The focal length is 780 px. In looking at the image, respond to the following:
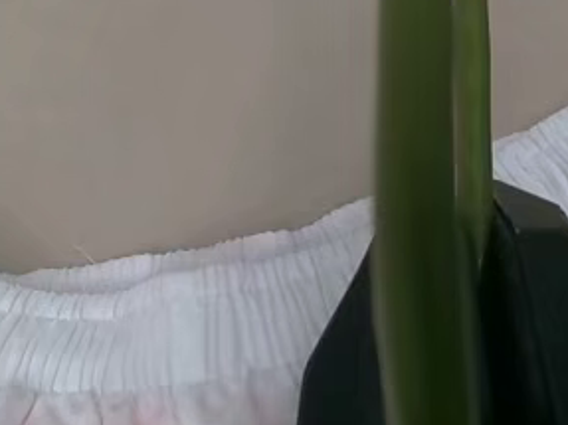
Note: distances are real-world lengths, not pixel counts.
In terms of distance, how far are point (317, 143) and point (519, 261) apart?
143 millimetres

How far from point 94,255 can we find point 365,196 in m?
0.071

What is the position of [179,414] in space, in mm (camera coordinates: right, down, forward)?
(-23, 44, 177)

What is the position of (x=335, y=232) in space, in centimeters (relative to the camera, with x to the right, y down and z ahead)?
(1.3, 0.5, 19.8)

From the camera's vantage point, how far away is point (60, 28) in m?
0.240

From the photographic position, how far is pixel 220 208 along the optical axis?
209mm

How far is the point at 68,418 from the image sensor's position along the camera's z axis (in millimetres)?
177

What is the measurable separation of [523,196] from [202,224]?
0.134 metres

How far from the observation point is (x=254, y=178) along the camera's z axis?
0.211m

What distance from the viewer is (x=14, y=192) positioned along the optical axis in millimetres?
220

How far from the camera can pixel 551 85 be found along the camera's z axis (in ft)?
0.678

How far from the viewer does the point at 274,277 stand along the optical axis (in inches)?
7.66

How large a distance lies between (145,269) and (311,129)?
0.057 m

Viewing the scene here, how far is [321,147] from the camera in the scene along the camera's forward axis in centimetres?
21.1

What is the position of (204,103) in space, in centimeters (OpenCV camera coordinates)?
(-2.2, -3.1, 22.2)

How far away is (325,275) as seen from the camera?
0.192 m

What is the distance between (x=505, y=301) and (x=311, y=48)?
0.164 meters

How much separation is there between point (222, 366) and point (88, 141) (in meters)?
0.079
